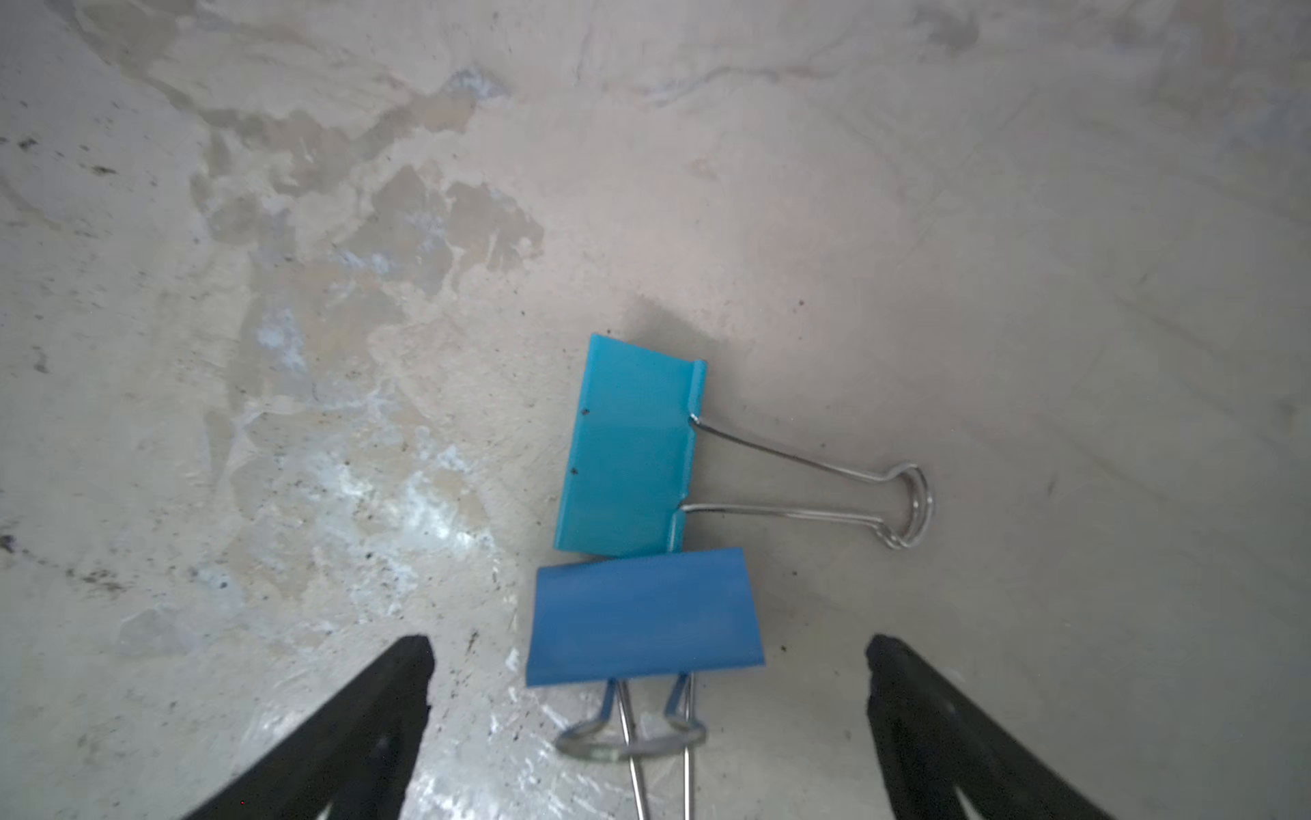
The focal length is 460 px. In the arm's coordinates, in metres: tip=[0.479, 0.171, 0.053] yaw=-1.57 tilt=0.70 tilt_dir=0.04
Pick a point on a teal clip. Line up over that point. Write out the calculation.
Teal clip: pixel (623, 448)
Spot straight below the gripper: (652, 660)
Offset right in the picture ≈ -0.007 m
Offset up in the picture ≈ 0.044 m
Picture right, in the arm's axes = (cos(yaw), sin(yaw)) = (cos(-1.57), sin(-1.57)) = (0.001, -1.000)
Picture up, in the arm's axes = (-sin(yaw), cos(yaw)) = (1.000, 0.001)
Move = offset right × picture right + offset up × picture up = -0.007 × (0.001, -1.000) + 0.044 × (1.000, 0.001) = (0.044, 0.007) m
Target = tip + move = (0.479, 0.171) + (0.044, 0.007) = (0.523, 0.178) m
Distance to move = √(0.044² + 0.007²) = 0.045 m
Lined up before moving (within 0.02 m)? 0.045 ≥ 0.02, so no
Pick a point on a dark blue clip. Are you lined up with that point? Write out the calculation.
Dark blue clip: pixel (641, 615)
Spot straight below the gripper: (652, 660)
Offset right in the picture ≈ -0.002 m
Offset up in the picture ≈ 0.008 m
Picture right, in the arm's axes = (cos(yaw), sin(yaw)) = (cos(-1.57), sin(-1.57)) = (0.001, -1.000)
Picture up, in the arm's axes = (-sin(yaw), cos(yaw)) = (1.000, 0.001)
Move = offset right × picture right + offset up × picture up = -0.002 × (0.001, -1.000) + 0.008 × (1.000, 0.001) = (0.008, 0.002) m
Target = tip + move = (0.479, 0.171) + (0.008, 0.002) = (0.487, 0.173) m
Distance to move = √(0.008² + 0.002²) = 0.008 m
Lined up (within 0.02 m)? 0.008 < 0.02, so yes
